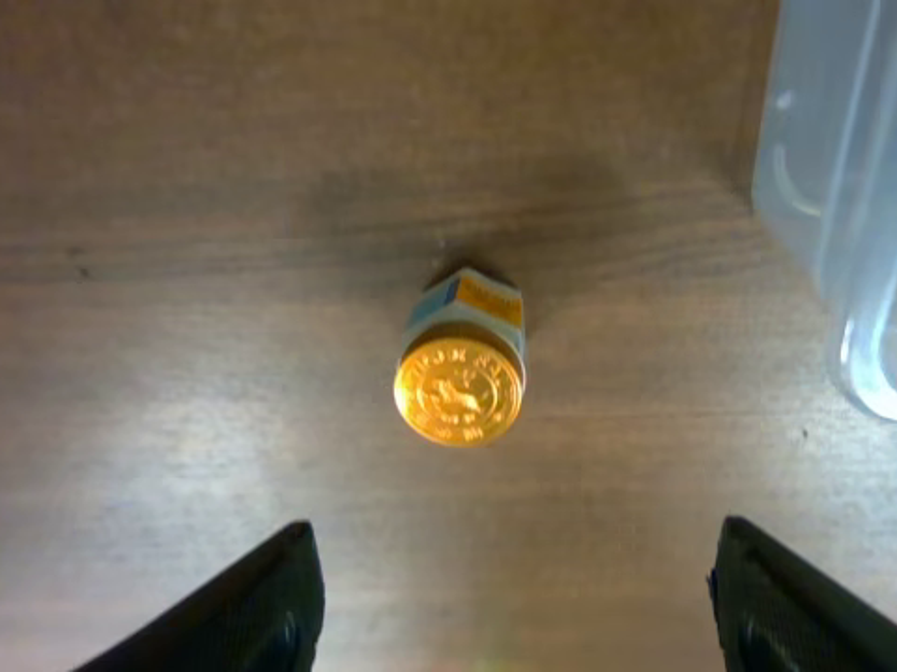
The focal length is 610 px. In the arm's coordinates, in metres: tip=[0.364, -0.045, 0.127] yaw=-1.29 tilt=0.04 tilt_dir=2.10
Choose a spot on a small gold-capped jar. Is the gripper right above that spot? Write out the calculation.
Small gold-capped jar: at (460, 370)
Going straight down, the gripper lands at: (538, 256)
Error right in the picture: about -0.021 m
Error up in the picture: about -0.017 m
Picture right, in the arm's axes = (cos(yaw), sin(yaw)) = (cos(-1.29), sin(-1.29)) = (0.277, -0.961)
Picture up, in the arm's axes = (-sin(yaw), cos(yaw)) = (0.961, 0.277)
Move = error right * picture right + error up * picture up = -0.021 * (0.277, -0.961) + (-0.017) * (0.961, 0.277) = (-0.022, 0.015) m
Target = tip + move = (0.364, -0.045) + (-0.022, 0.015) = (0.342, -0.030) m
Distance to move = sqrt((-0.022)^2 + 0.015^2) = 0.027 m
Lined up (within 0.02 m)? 0.027 >= 0.02, so no
